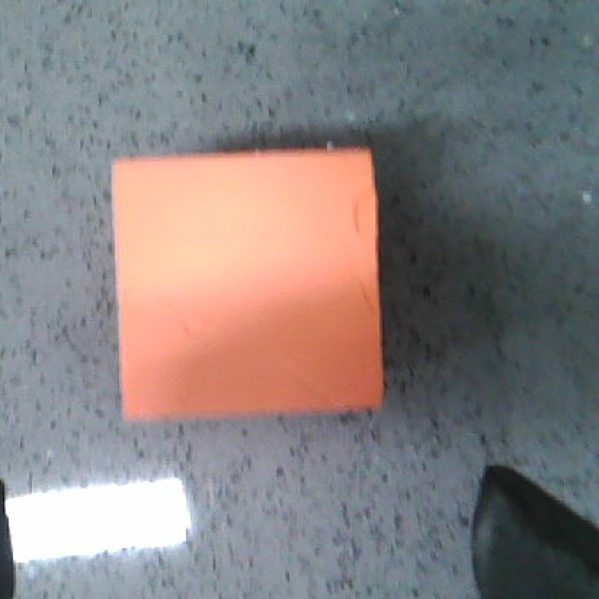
The camera's distance to the orange cube at (250,316) comes out to 16.3 cm.
Edge to edge, the orange cube at (250,316) spans 6.0 cm.
